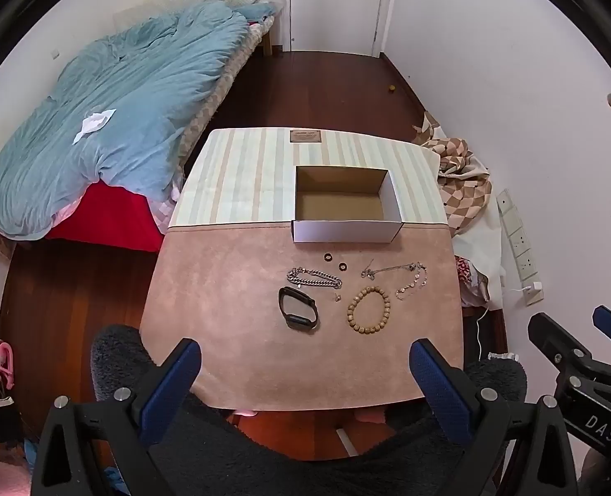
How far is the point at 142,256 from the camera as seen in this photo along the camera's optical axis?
2.952 feet

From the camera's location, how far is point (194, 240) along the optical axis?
441 millimetres

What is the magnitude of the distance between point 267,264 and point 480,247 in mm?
760

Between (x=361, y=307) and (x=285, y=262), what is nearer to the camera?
(x=361, y=307)

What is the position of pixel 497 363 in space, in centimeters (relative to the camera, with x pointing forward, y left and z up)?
(34.2, -36.7, -21.0)

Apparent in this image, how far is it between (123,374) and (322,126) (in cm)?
138.9

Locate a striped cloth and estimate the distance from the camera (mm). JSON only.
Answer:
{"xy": [240, 180], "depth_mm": 509}

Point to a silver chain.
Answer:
(314, 278)

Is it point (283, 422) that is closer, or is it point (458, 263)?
point (283, 422)

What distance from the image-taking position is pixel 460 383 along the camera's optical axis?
6.9 cm

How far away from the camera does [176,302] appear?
386 mm

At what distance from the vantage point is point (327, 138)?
0.579 m

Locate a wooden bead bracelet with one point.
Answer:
(369, 310)

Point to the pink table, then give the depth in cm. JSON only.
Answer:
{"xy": [227, 316], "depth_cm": 38.0}

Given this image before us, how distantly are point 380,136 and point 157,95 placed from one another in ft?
3.809

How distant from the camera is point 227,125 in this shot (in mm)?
1297

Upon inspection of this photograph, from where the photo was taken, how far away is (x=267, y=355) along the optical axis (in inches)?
13.97

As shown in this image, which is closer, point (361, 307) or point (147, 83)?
point (361, 307)

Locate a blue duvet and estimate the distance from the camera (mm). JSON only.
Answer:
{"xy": [108, 122], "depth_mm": 396}

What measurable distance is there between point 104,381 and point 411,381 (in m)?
0.486

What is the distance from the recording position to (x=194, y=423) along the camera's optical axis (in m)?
0.261

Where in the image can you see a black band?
(298,308)

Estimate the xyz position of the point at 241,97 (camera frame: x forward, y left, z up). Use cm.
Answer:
(145.3, 42.1, 101.8)
